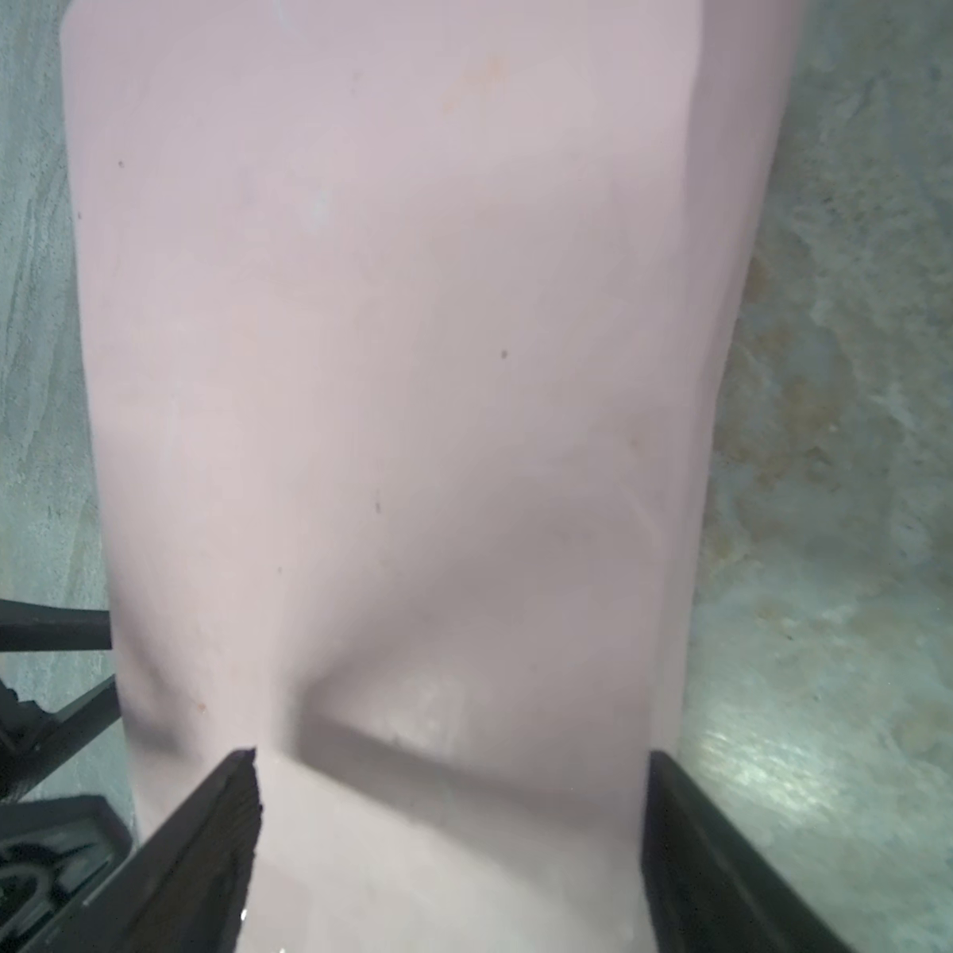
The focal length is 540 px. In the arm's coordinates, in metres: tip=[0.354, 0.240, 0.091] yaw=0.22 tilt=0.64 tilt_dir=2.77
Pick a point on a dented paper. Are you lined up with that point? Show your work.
Dented paper: at (383, 330)
Spot straight below the gripper: (577, 626)
Error right in the picture ≈ -0.004 m
Error up in the picture ≈ 0.073 m
Picture right, in the arm's axes = (cos(yaw), sin(yaw)) = (cos(0.22), sin(0.22)) = (0.976, 0.218)
Picture up, in the arm's axes = (-sin(yaw), cos(yaw)) = (-0.218, 0.976)
Move = error right × picture right + error up × picture up = -0.004 × (0.976, 0.218) + 0.073 × (-0.218, 0.976) = (-0.020, 0.070) m
Target = tip + move = (0.354, 0.240) + (-0.020, 0.070) = (0.334, 0.310) m
Length of the move = √((-0.020)² + 0.070²) = 0.073 m
Lined up (within 0.02 m)? 0.073 ≥ 0.02, so no
